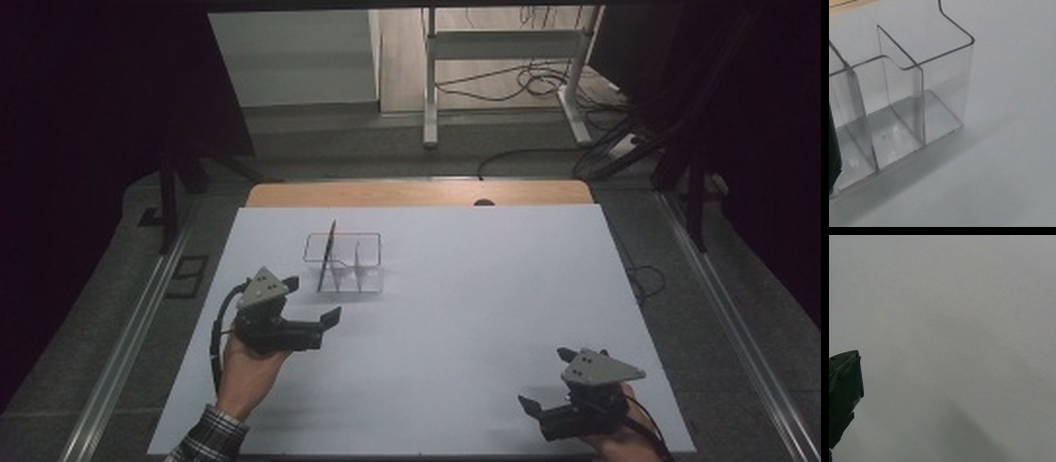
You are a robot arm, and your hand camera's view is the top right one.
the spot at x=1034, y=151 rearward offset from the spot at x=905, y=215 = 1.6 inches
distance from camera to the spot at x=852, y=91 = 7.1 inches
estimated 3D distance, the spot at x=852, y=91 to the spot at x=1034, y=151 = 6.1 inches
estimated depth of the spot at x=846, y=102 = 7.2 inches
